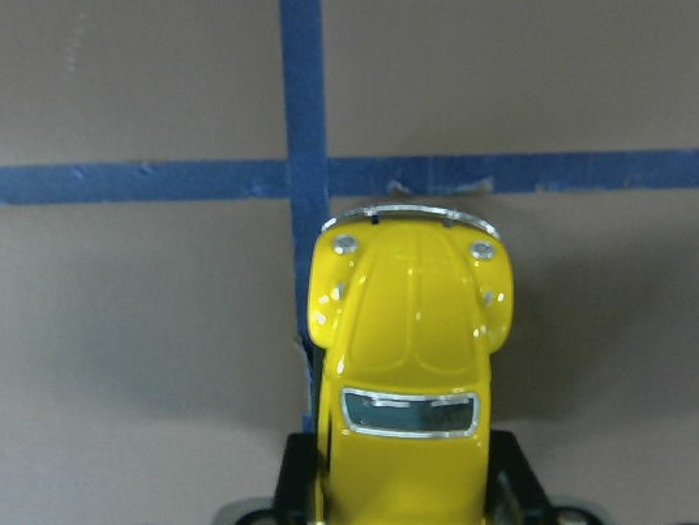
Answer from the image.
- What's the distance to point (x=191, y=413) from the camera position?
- About 169 millimetres.
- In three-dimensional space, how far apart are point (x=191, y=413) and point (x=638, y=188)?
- About 133 millimetres.
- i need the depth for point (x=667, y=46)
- About 146 millimetres.
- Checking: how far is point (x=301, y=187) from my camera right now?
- About 155 millimetres.
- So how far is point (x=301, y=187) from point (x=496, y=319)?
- About 58 millimetres.
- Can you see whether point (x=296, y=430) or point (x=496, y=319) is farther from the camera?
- Point (x=296, y=430).
